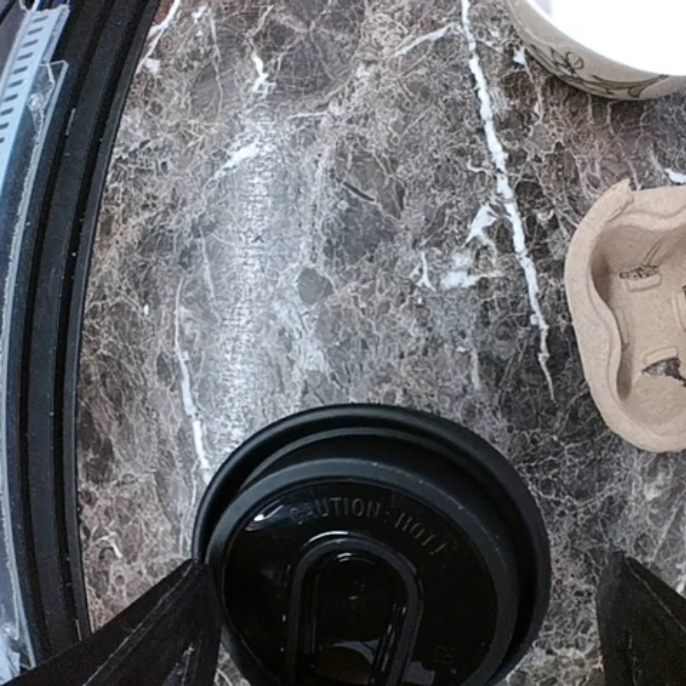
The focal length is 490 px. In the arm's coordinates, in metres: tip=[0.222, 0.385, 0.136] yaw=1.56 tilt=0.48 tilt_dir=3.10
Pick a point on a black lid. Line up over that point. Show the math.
Black lid: at (372, 542)
Going straight down, the gripper lands at: (409, 592)
Error right in the picture ≈ -0.007 m
Error up in the picture ≈ 0.014 m
Picture right, in the arm's axes = (cos(yaw), sin(yaw)) = (cos(1.56), sin(1.56)) = (0.011, 1.000)
Picture up, in the arm's axes = (-sin(yaw), cos(yaw)) = (-1.000, 0.011)
Move = error right × picture right + error up × picture up = -0.007 × (0.011, 1.000) + 0.014 × (-1.000, 0.011) = (-0.014, -0.007) m
New position = tip + move = (0.222, 0.385) + (-0.014, -0.007) = (0.208, 0.378) m
Length of the move = √((-0.014)² + (-0.007)²) = 0.016 m
Lined up before moving (within 0.02 m)? 0.016 < 0.02, so yes
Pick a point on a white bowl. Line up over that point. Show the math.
White bowl: at (613, 49)
Going straight down, the gripper lands at: (409, 592)
Error right in the picture ≈ 0.082 m
Error up in the picture ≈ 0.169 m
Picture right, in the arm's axes = (cos(yaw), sin(yaw)) = (cos(1.56), sin(1.56)) = (0.011, 1.000)
Picture up, in the arm's axes = (-sin(yaw), cos(yaw)) = (-1.000, 0.011)
Move = error right × picture right + error up × picture up = 0.082 × (0.011, 1.000) + 0.169 × (-1.000, 0.011) = (-0.168, 0.084) m
New position = tip + move = (0.222, 0.385) + (-0.168, 0.084) = (0.054, 0.469) m
Length of the move = √((-0.168)² + 0.084²) = 0.188 m
Lined up before moving (within 0.02 m)? 0.188 ≥ 0.02, so no
